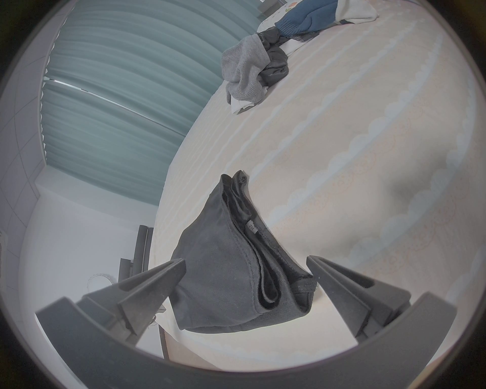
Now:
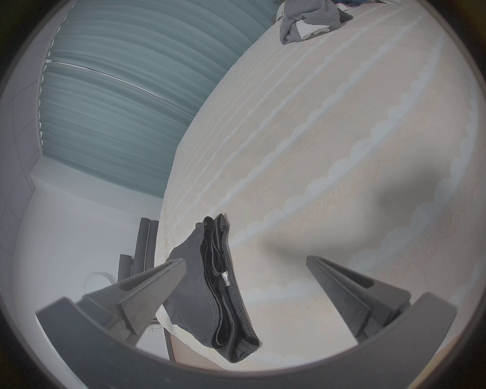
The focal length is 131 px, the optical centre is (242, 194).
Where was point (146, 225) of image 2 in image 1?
[144, 232]
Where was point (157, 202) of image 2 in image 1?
[154, 209]
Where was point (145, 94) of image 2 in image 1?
[138, 116]
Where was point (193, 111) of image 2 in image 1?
[183, 131]
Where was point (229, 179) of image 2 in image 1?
[178, 239]
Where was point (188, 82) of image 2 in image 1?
[176, 105]
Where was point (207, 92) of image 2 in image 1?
[194, 114]
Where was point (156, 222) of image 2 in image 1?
[152, 228]
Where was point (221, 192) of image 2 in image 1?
[175, 244]
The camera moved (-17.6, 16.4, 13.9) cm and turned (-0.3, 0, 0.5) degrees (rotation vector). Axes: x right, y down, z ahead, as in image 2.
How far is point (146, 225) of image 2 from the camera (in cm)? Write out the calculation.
Same point in image 1: (144, 232)
Lens distortion: too large to triangulate
Depth by eye ≈ 180.0 cm
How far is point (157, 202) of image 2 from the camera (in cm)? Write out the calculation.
Same point in image 1: (154, 209)
Lens distortion: too large to triangulate
Depth by eye ≈ 212.5 cm
